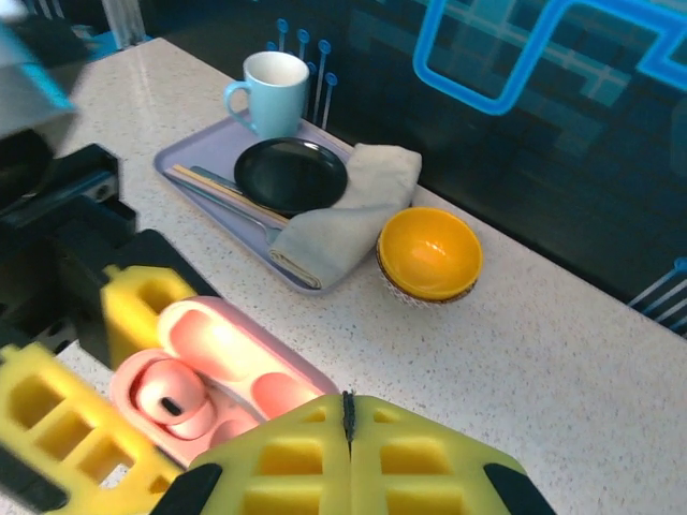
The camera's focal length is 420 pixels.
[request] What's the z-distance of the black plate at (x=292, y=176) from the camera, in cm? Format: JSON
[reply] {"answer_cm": 56.3}
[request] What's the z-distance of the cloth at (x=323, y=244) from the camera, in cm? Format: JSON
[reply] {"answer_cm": 47.9}
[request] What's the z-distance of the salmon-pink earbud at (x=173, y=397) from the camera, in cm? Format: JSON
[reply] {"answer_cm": 10.6}
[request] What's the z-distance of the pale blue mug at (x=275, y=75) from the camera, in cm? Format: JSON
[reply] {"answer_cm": 57.5}
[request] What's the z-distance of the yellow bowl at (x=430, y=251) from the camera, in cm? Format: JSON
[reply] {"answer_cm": 48.8}
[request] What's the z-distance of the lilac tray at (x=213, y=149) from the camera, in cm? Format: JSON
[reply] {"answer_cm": 58.7}
